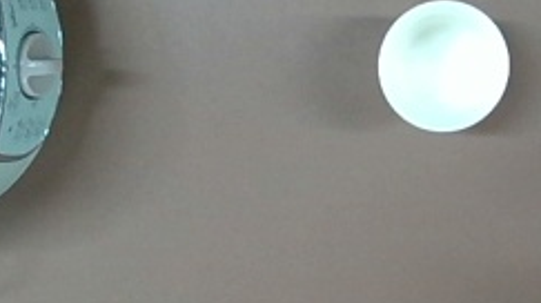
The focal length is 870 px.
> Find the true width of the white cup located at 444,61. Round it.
8 cm or so.
